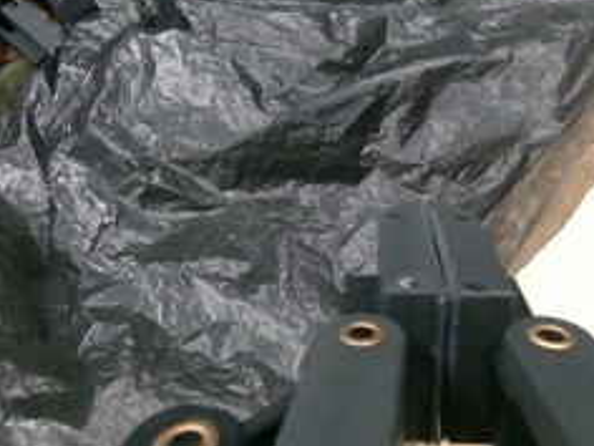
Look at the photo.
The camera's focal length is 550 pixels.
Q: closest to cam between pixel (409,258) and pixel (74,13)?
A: Pixel (409,258) is nearer.
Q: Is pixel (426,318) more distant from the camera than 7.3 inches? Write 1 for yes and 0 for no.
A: 0
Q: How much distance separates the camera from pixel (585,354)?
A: 2.5 inches.
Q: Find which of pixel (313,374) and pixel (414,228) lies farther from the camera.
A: Pixel (414,228) is further.
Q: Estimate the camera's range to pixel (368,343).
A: 2.8 inches.
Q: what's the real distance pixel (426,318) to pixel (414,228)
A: Straight line: 1.0 inches.
